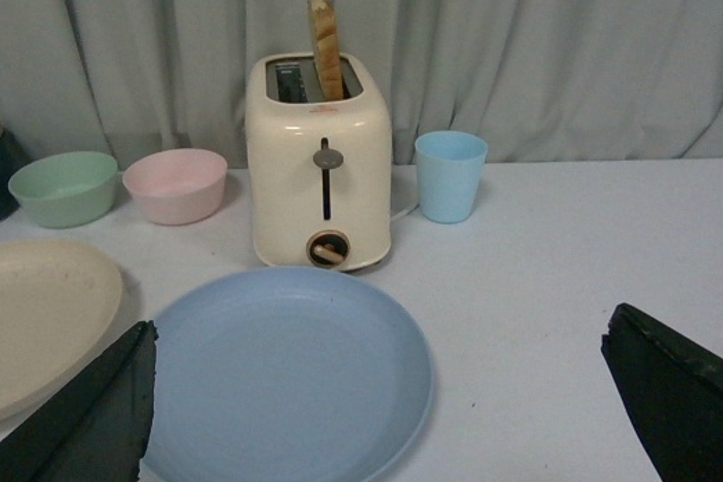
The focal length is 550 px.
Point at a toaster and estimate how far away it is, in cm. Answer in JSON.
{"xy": [320, 155], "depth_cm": 44.8}
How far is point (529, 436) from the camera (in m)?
0.377
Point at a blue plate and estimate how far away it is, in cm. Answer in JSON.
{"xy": [295, 370], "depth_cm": 42.4}
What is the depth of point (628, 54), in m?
0.643
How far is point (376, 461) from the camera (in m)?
0.347
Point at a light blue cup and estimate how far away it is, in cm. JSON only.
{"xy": [449, 193], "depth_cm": 59.1}
